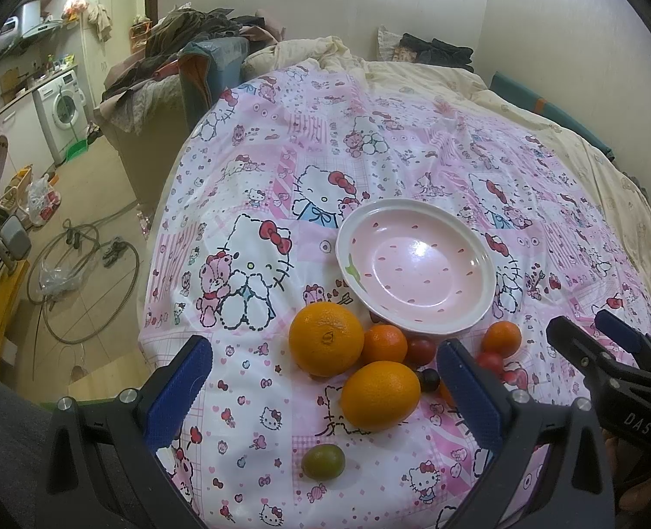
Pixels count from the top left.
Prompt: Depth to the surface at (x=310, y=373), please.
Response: about 21.1 centimeters

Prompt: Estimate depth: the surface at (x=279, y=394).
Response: about 19.3 centimeters

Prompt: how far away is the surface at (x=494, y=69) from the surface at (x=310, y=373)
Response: about 187.2 centimeters

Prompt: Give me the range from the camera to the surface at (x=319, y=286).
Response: about 27.2 centimeters

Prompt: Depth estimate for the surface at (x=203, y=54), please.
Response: about 32.0 centimeters

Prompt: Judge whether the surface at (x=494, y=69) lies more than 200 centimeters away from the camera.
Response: no

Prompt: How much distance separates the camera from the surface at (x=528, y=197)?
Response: about 40.8 centimeters

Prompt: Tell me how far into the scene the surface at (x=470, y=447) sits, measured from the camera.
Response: about 15.9 centimeters

